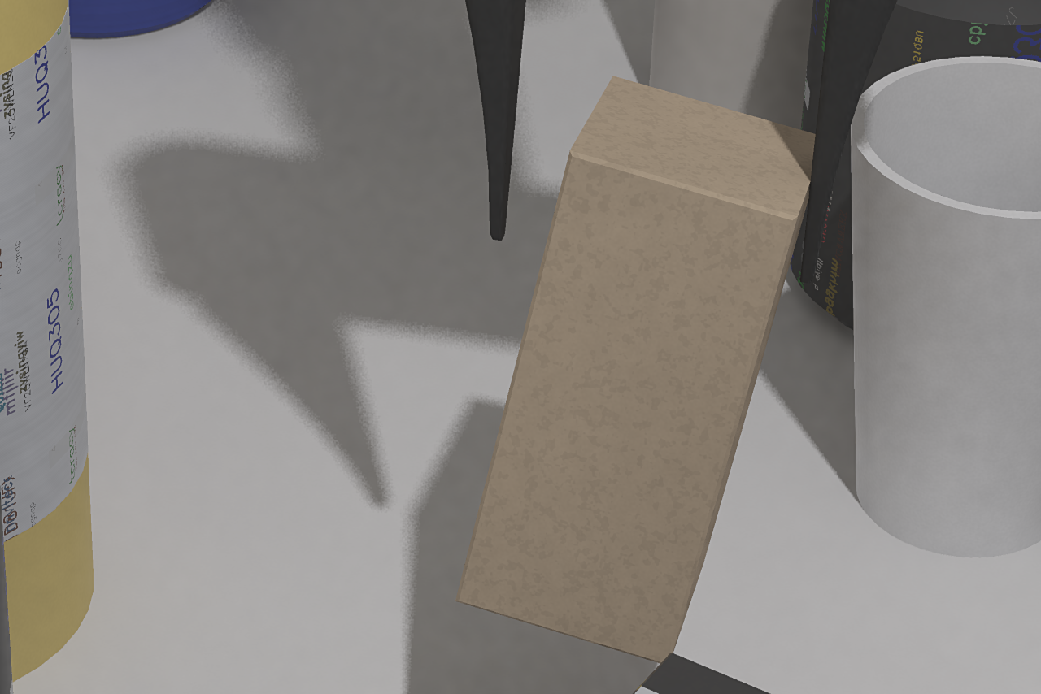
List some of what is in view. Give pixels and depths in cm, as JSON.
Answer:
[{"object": "cup", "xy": [949, 304], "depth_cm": 76.0}]

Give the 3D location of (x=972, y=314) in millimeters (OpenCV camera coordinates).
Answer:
(102, -7, 760)

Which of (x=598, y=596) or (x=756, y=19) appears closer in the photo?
(x=598, y=596)

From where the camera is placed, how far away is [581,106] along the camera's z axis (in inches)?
38.50

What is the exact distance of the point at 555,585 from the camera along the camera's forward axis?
69.8cm

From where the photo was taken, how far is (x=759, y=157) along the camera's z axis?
684 millimetres

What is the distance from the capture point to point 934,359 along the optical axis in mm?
772

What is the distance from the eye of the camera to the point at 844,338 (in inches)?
34.78

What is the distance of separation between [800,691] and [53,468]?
0.579 ft

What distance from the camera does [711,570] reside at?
80.0 centimetres

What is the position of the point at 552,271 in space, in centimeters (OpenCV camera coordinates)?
(0.6, -1.5, 67.2)

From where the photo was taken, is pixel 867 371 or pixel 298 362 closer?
pixel 867 371

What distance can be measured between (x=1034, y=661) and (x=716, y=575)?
0.255 feet

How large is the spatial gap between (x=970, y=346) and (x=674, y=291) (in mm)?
122

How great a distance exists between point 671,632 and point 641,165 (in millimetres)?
101

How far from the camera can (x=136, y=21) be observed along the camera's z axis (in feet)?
3.269

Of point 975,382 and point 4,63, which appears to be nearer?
point 4,63

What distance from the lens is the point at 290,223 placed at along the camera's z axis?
36.22 inches
